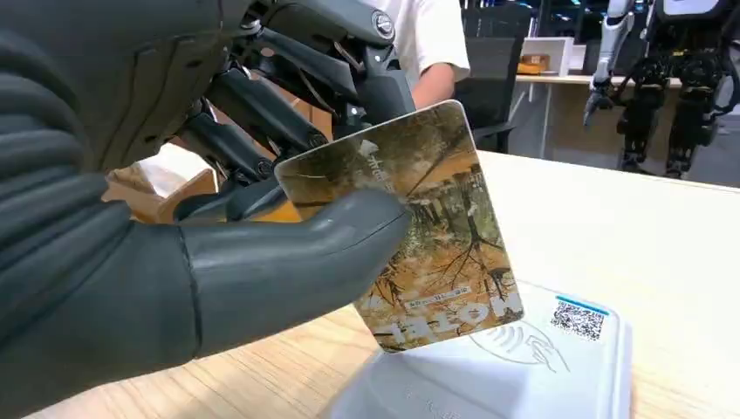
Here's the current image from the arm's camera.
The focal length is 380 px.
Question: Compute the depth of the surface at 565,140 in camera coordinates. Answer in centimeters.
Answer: 248.4

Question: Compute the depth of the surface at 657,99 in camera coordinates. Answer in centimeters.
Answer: 163.8

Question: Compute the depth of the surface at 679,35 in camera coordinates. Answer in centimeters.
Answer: 154.9

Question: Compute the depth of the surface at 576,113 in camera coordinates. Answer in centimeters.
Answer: 236.4

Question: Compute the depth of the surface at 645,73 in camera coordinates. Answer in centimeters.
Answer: 162.9

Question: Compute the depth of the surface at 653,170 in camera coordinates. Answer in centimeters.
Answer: 187.0

